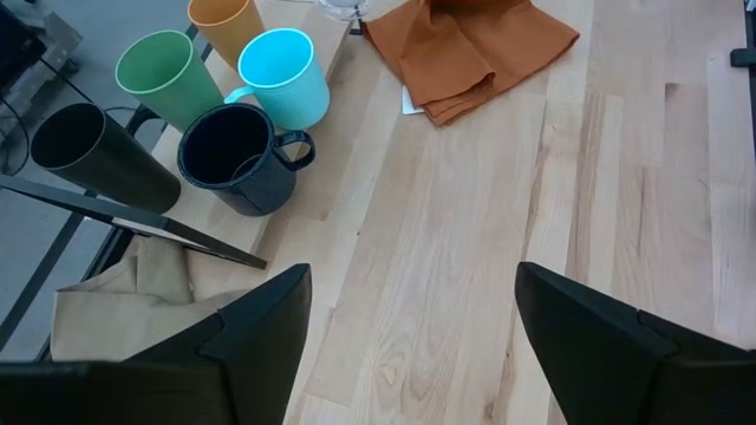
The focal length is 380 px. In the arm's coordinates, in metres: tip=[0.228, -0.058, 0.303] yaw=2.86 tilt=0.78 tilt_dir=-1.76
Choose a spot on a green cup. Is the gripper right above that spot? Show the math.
Green cup: at (148, 69)
Going straight down, the gripper lands at: (420, 359)
Offset right in the image ≈ -0.288 m
Offset up in the image ≈ 0.294 m
Image right, in the arm's axes = (cos(yaw), sin(yaw)) = (cos(2.86), sin(2.86)) = (-0.961, 0.278)
Image up, in the arm's axes = (-sin(yaw), cos(yaw)) = (-0.278, -0.961)
Move = offset right * image right + offset up * image up = -0.288 * (-0.961, 0.278) + 0.294 * (-0.278, -0.961) = (0.195, -0.363) m
New position = tip + move = (0.228, -0.058) + (0.195, -0.363) = (0.423, -0.421) m
Length of the move = sqrt(0.195^2 + (-0.363)^2) = 0.412 m
Lined up (within 0.02 m)? 0.412 >= 0.02, so no
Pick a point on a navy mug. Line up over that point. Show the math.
Navy mug: at (234, 163)
Going straight down, the gripper lands at: (420, 359)
Offset right in the image ≈ -0.210 m
Offset up in the image ≈ 0.215 m
Image right, in the arm's axes = (cos(yaw), sin(yaw)) = (cos(2.86), sin(2.86)) = (-0.961, 0.278)
Image up, in the arm's axes = (-sin(yaw), cos(yaw)) = (-0.278, -0.961)
Move = offset right * image right + offset up * image up = -0.210 * (-0.961, 0.278) + 0.215 * (-0.278, -0.961) = (0.142, -0.265) m
New position = tip + move = (0.228, -0.058) + (0.142, -0.265) = (0.370, -0.323) m
Length of the move = sqrt(0.142^2 + (-0.265)^2) = 0.301 m
Lined up to begin with (within 0.02 m)? 0.301 >= 0.02, so no
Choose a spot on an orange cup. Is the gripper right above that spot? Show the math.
Orange cup: at (225, 23)
Going straight down, the gripper lands at: (420, 359)
Offset right in the image ≈ -0.208 m
Offset up in the image ≈ 0.353 m
Image right, in the arm's axes = (cos(yaw), sin(yaw)) = (cos(2.86), sin(2.86)) = (-0.961, 0.278)
Image up, in the arm's axes = (-sin(yaw), cos(yaw)) = (-0.278, -0.961)
Move = offset right * image right + offset up * image up = -0.208 * (-0.961, 0.278) + 0.353 * (-0.278, -0.961) = (0.102, -0.397) m
New position = tip + move = (0.228, -0.058) + (0.102, -0.397) = (0.330, -0.455) m
Length of the move = sqrt(0.102^2 + (-0.397)^2) = 0.410 m
Lined up (within 0.02 m)? 0.410 >= 0.02, so no
